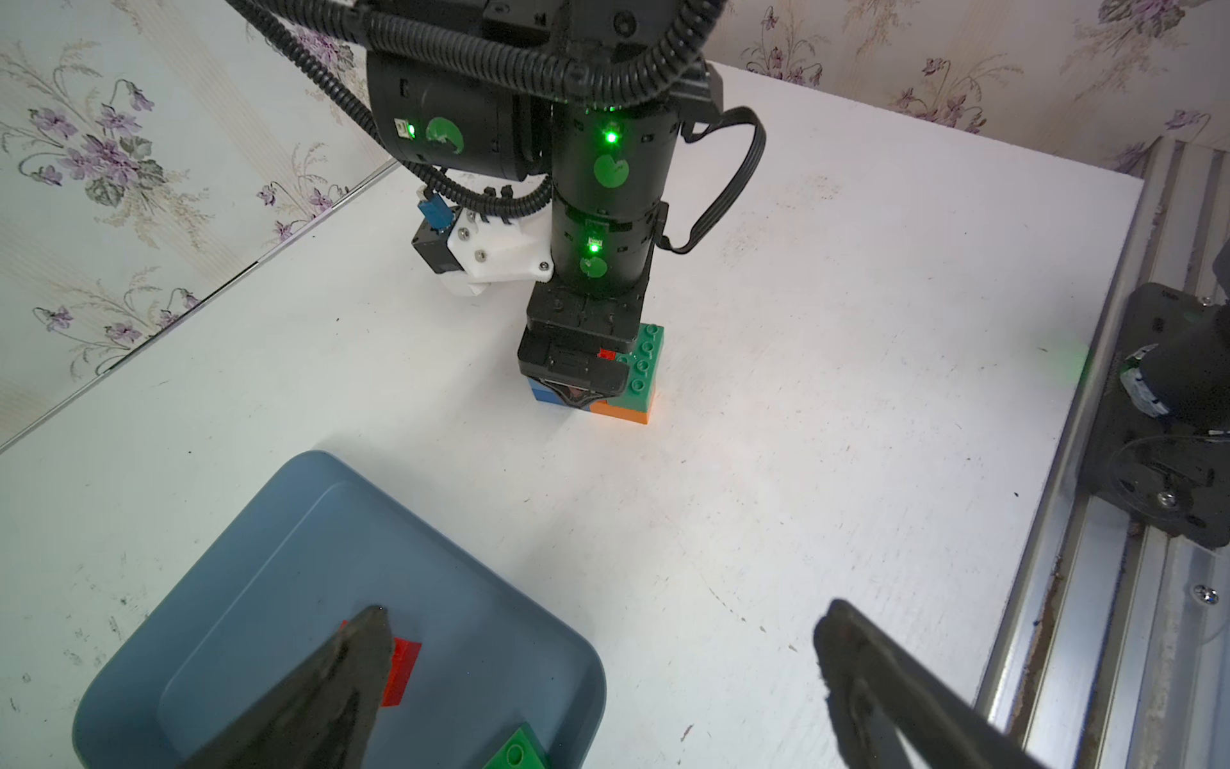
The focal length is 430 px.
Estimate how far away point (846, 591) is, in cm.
27.4
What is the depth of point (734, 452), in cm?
32.5
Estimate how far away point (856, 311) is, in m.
0.376
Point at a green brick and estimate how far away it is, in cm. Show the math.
Position in the image: (638, 402)
Edges: (627, 408), (646, 324)
Size in the image = √((646 − 627)² + (408 − 324)²) = 86 px
Actual size ≈ 6.5 cm
Depth = focal length × actual size / size in the image = 430 × 6.5 / 86 = 32.5 cm
